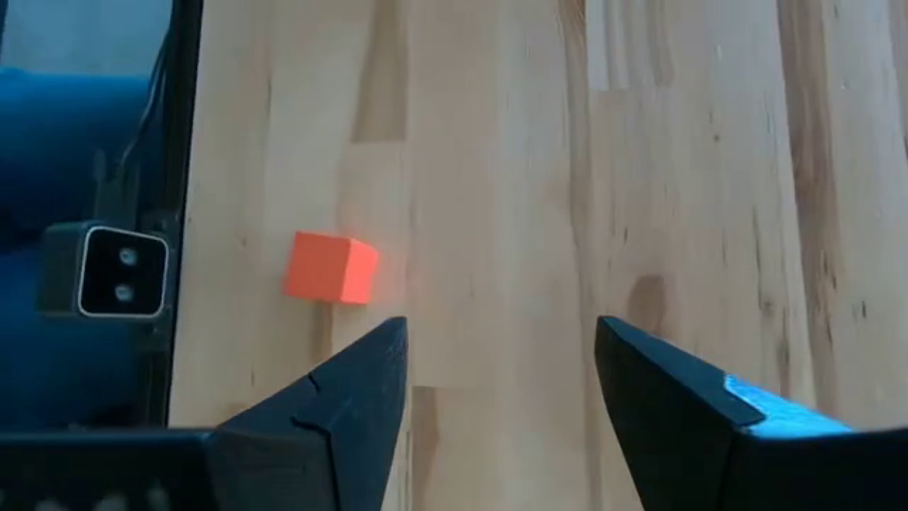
### Grasp planning: width of the loose red cube?
About 3.0 centimetres

### Okay, and how long is the loose red cube?
About 4.3 centimetres

